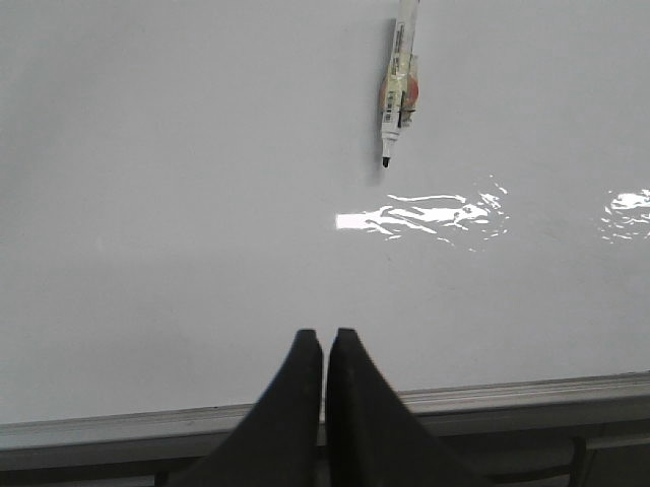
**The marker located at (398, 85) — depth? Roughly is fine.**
376 mm

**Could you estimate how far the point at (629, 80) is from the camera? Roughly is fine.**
405 mm

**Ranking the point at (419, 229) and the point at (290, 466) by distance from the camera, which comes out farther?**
the point at (419, 229)

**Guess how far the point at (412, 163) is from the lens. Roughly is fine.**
399 mm

